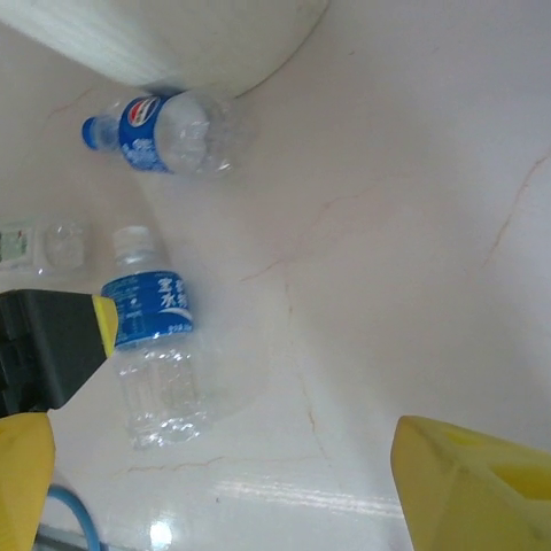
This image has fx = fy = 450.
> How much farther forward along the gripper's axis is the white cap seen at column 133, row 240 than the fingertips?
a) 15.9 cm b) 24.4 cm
b) 24.4 cm
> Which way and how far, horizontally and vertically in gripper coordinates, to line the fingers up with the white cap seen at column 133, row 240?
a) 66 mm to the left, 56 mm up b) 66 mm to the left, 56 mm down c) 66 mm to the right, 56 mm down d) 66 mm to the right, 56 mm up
b) 66 mm to the left, 56 mm down
